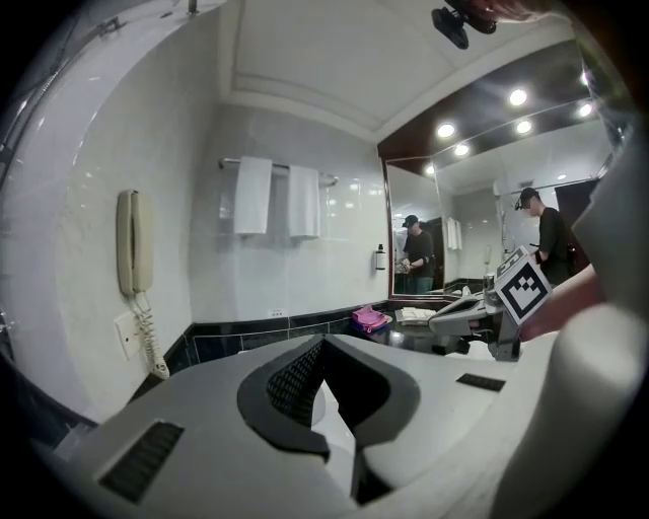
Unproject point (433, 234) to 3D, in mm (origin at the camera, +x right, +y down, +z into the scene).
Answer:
(784, -168, 949)

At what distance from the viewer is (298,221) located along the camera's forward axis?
66.6cm

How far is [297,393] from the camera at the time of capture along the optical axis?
7.1 cm

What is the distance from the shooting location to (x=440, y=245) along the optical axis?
0.92 metres

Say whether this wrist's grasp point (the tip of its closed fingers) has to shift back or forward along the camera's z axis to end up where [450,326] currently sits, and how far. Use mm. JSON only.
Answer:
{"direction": "forward", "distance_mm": 66}

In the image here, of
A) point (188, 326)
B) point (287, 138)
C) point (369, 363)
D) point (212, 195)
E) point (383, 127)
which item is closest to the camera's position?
point (369, 363)

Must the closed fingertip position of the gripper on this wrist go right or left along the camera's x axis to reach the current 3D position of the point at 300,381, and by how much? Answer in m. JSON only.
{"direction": "left", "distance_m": 0.021}

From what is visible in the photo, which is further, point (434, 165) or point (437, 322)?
point (434, 165)

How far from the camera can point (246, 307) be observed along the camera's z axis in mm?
650

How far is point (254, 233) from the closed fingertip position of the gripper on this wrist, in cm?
57.8

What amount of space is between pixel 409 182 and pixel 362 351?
4.292ft

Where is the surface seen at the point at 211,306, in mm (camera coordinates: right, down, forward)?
(-500, 218, 583)

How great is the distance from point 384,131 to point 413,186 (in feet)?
1.57

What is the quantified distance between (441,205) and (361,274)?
0.78 meters

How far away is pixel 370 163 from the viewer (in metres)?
0.99

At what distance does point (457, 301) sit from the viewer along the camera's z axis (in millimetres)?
224

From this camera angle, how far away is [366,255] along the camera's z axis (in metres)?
0.94

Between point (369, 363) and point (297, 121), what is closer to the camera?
point (369, 363)

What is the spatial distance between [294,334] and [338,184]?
87.6cm

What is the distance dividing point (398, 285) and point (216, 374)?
1141 millimetres

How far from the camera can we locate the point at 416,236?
1.01 metres

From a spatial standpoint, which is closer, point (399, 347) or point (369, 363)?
point (369, 363)

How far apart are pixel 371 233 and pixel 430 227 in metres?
0.46

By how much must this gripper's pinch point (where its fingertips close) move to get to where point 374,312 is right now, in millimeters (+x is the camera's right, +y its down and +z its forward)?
(307, 280, 772)

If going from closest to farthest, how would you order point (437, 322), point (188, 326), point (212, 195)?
point (437, 322)
point (188, 326)
point (212, 195)

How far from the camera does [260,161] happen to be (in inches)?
23.55

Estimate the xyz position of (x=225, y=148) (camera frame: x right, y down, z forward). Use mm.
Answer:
(-490, -554, 597)
